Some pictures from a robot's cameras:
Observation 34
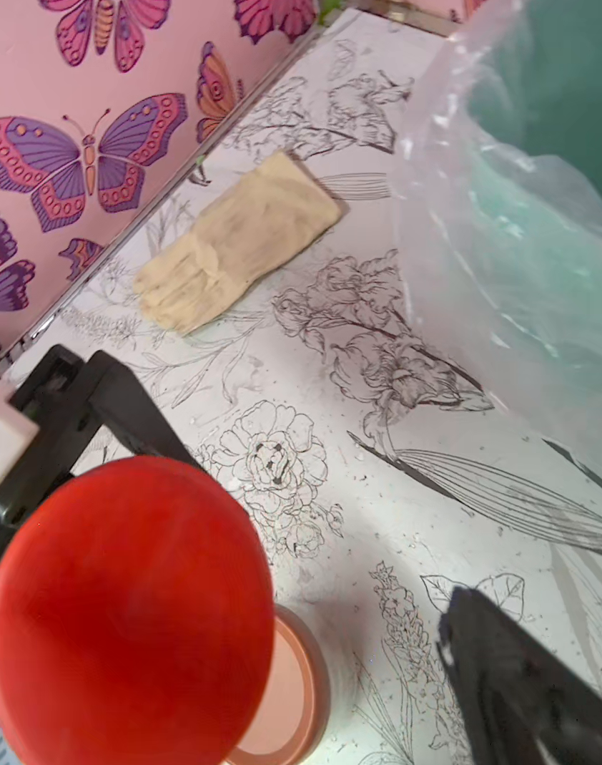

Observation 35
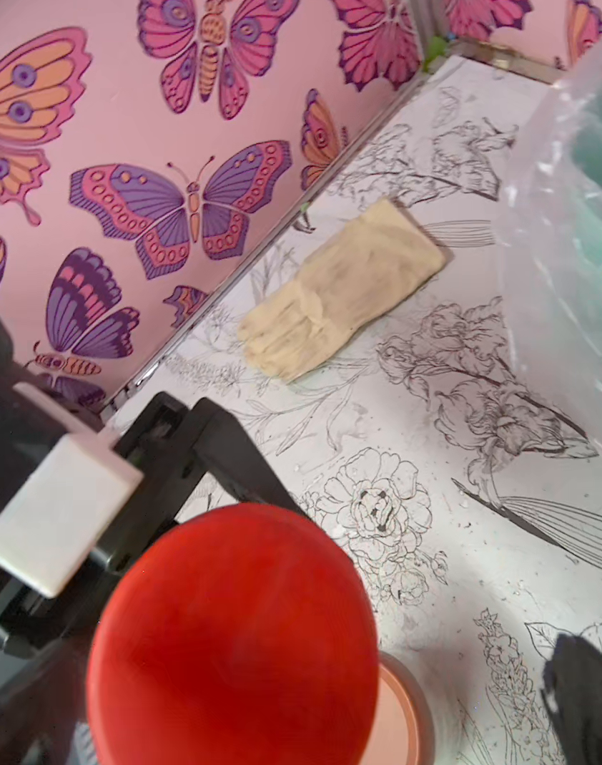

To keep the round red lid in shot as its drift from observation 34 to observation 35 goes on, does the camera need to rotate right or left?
Right.
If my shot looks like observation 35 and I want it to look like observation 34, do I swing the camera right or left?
Right.
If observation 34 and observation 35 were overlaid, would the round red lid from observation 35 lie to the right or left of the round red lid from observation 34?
Right.
